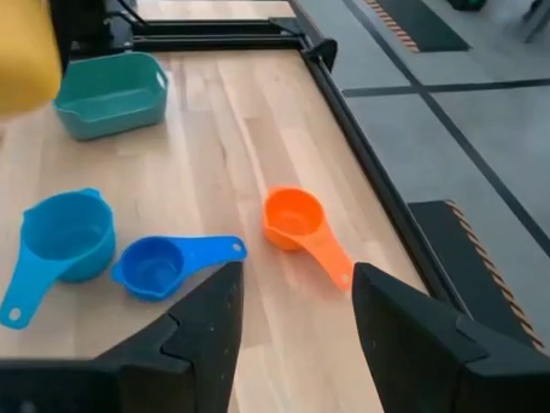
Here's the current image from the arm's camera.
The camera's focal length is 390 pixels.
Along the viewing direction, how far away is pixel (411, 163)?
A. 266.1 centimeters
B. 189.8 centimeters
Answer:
B
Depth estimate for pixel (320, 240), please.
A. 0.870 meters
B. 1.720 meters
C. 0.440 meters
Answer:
C
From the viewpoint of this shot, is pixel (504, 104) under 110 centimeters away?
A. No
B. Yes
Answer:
A
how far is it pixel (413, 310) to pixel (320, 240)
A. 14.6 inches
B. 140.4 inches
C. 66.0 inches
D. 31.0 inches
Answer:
A
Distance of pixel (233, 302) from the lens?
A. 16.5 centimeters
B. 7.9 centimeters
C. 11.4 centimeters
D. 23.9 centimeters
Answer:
B
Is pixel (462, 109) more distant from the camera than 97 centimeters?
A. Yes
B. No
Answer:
A
